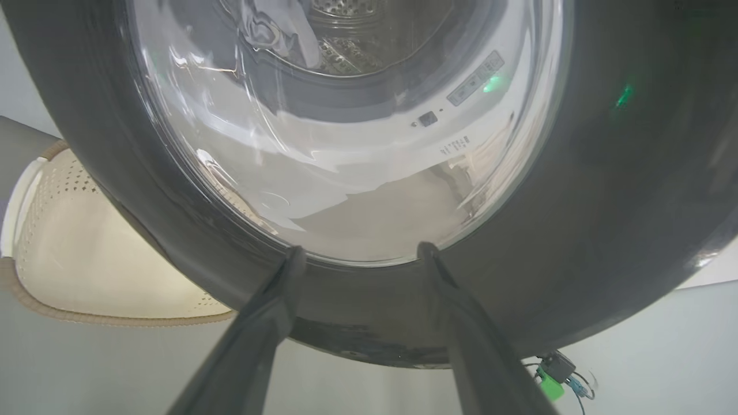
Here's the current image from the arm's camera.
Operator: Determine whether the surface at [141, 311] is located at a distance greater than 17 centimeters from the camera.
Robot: Yes
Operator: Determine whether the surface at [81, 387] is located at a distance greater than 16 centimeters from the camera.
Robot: Yes
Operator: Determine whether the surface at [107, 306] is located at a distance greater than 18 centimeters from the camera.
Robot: Yes
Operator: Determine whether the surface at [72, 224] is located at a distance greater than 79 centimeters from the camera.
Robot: No
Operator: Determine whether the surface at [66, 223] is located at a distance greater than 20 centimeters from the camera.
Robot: Yes
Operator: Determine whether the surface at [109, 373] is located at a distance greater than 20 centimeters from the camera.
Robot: Yes
